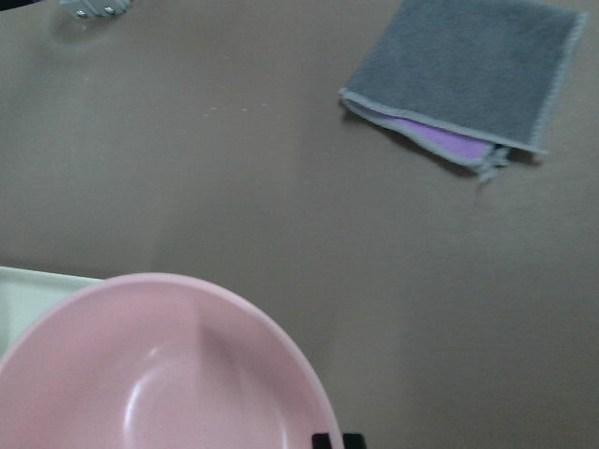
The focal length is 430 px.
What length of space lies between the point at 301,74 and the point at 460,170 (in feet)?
0.473

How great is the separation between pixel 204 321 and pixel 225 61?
0.241m

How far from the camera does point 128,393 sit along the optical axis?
22.1 centimetres

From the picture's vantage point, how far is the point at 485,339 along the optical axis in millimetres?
248

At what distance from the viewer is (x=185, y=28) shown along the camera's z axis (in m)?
0.390

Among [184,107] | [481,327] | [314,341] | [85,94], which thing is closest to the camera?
[481,327]

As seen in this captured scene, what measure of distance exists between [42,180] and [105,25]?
164mm

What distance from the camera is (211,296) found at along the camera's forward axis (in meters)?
0.199

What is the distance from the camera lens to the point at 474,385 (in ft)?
0.796

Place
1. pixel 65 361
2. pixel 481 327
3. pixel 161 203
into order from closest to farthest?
1. pixel 65 361
2. pixel 481 327
3. pixel 161 203

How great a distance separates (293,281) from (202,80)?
193mm

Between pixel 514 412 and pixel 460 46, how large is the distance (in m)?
0.235

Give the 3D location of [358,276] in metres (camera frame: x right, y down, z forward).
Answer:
(0.038, 0.034, 0.279)

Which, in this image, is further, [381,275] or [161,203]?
[161,203]

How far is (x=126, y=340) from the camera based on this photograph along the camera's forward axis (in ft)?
0.700

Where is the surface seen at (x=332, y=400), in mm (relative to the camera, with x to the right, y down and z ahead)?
(19, 107, 261)

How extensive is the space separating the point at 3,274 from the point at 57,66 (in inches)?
8.14

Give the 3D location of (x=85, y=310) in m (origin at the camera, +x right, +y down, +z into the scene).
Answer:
(-0.097, 0.039, 0.196)

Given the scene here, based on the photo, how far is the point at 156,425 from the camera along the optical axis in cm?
21.8

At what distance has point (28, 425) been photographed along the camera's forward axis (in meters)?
0.192

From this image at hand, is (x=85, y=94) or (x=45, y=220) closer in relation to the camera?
(x=45, y=220)

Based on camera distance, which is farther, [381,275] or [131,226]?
[131,226]

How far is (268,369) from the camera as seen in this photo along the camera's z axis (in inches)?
8.28
